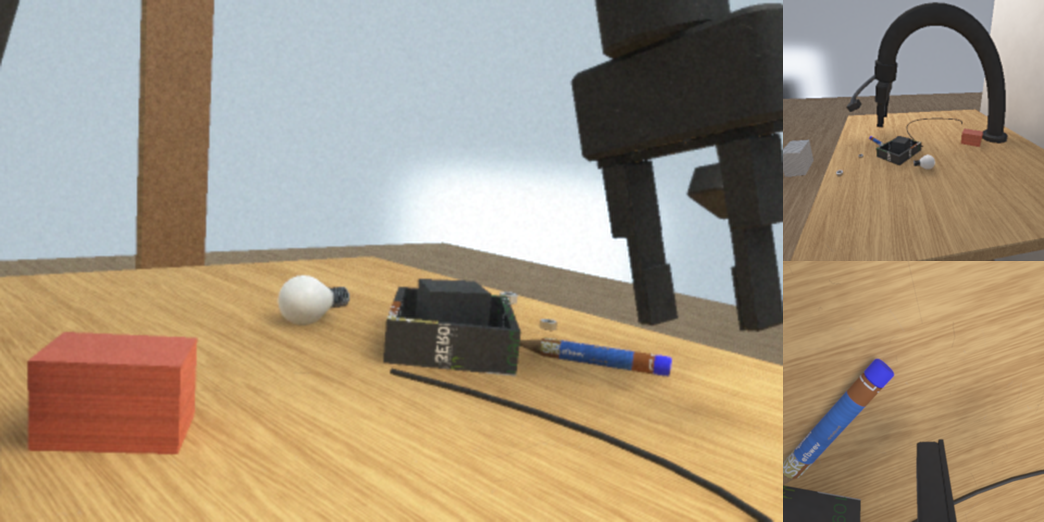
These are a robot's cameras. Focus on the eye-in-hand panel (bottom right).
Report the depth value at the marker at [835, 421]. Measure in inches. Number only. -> 4.5
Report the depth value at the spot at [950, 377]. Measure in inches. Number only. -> 5.3
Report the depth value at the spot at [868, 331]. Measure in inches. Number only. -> 4.4
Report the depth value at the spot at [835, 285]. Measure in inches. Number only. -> 3.9
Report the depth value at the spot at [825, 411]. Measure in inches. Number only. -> 4.9
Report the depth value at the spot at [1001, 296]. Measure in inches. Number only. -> 4.7
